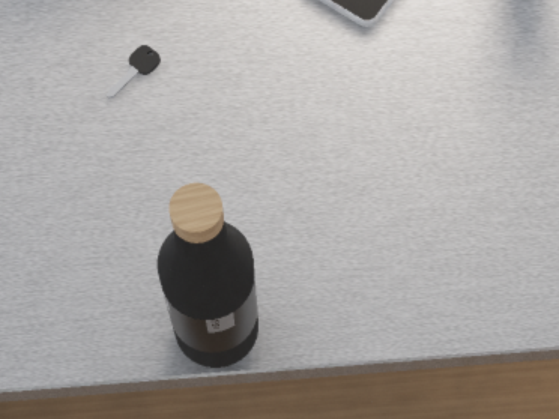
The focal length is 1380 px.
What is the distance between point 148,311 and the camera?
3.263 ft

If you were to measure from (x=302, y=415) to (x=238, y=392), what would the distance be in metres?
0.09

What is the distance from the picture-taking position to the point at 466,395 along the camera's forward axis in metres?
1.80

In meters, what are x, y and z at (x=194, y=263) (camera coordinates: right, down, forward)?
(-0.050, 0.032, 0.817)

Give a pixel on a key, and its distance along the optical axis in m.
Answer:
(137, 66), 1.064 m

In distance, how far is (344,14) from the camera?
1079mm

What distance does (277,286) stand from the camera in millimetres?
1001

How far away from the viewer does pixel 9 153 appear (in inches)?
41.00

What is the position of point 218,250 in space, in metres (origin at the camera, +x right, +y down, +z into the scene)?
(-0.035, 0.024, 0.808)

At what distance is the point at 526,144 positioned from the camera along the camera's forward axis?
3.416ft

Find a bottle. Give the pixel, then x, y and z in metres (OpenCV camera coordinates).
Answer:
[208,280], at (-0.043, 0.042, 0.830)

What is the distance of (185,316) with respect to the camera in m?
0.88

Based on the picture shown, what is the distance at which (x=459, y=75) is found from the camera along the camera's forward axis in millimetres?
1063
